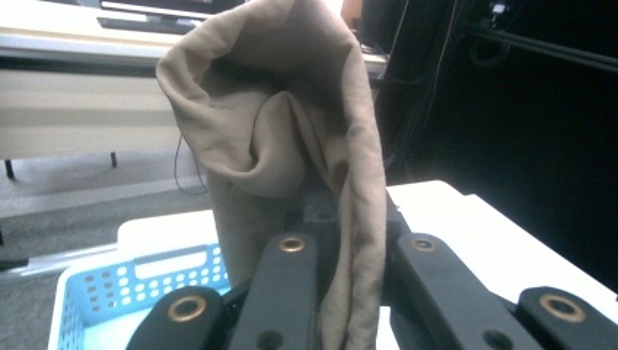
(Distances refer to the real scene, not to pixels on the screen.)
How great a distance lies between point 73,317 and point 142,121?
47.69 inches

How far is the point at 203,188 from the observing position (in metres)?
1.663

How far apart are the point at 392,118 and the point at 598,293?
1234mm

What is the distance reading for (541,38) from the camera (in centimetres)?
125.1

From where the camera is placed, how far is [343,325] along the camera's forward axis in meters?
0.078

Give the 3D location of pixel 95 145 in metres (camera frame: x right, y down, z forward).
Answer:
(-0.901, -0.126, 1.322)

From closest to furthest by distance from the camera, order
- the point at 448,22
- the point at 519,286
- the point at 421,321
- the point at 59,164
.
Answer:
the point at 421,321 < the point at 519,286 < the point at 448,22 < the point at 59,164

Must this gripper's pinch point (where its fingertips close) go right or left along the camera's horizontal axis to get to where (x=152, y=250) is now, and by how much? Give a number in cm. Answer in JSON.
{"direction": "left", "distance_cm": 19.1}

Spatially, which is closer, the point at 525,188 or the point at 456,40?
the point at 525,188

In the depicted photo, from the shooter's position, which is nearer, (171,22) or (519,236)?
(519,236)

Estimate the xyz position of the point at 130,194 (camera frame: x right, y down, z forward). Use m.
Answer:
(-0.864, 0.095, 1.519)

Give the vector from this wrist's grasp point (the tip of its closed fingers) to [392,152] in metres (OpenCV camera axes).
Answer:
(0.464, -0.136, 1.685)

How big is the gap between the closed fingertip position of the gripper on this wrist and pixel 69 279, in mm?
343

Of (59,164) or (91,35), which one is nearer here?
(91,35)

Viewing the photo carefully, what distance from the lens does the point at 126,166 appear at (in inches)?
66.57

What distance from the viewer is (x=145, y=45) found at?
3.855ft

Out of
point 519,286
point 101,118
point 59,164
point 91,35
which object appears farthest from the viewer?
point 59,164

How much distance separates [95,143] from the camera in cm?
132.0

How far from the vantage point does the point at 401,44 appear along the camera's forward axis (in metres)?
1.449

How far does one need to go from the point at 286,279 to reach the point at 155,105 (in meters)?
1.496

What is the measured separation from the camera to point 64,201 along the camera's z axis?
139.5 centimetres

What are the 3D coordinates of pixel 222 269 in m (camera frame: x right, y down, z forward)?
(-0.115, 0.124, 0.417)

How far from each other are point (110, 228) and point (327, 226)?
4.954ft

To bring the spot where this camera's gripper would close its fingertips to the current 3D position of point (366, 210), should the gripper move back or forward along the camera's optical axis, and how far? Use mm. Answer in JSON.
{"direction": "back", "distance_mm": 39}

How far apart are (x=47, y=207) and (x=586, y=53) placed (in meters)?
2.196

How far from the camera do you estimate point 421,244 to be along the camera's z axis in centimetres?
7.3

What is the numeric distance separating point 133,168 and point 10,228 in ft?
1.864
